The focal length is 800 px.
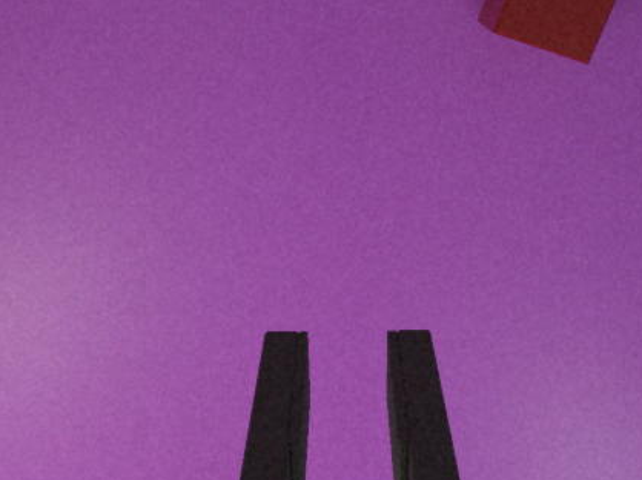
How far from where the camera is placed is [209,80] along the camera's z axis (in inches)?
12.09

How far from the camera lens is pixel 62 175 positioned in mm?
323

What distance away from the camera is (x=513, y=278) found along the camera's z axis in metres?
0.337

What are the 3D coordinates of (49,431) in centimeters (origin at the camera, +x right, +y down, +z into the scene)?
(-12.5, 8.9, 37.0)

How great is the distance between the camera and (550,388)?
357mm

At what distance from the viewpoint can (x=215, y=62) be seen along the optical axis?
0.999 ft

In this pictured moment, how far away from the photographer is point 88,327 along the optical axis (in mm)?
349

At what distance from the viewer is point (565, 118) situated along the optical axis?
31.0 centimetres

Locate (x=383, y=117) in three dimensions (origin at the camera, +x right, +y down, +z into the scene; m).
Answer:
(0.024, -0.048, 0.311)

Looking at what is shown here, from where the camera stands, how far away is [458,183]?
321 millimetres

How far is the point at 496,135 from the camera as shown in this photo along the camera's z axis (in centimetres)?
31.3
